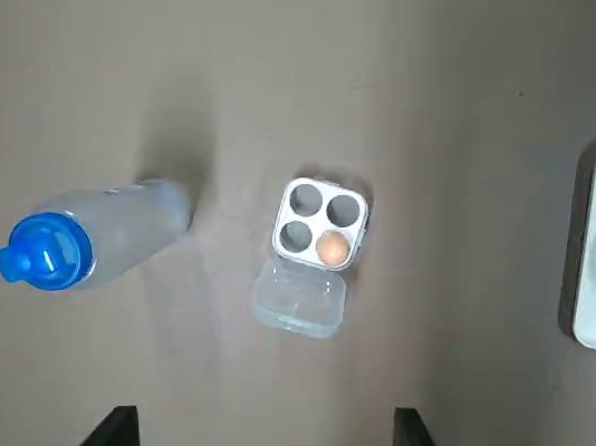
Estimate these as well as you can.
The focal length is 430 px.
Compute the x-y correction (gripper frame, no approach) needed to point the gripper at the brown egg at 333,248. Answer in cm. 5.1 cm right; 3.5 cm up
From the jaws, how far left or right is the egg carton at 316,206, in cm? 3.2 cm right
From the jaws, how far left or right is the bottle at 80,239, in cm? 16.4 cm left
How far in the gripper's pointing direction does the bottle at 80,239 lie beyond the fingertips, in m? 0.194 m
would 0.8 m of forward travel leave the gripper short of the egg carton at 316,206 no
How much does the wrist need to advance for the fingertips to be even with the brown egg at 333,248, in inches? 14.4 in
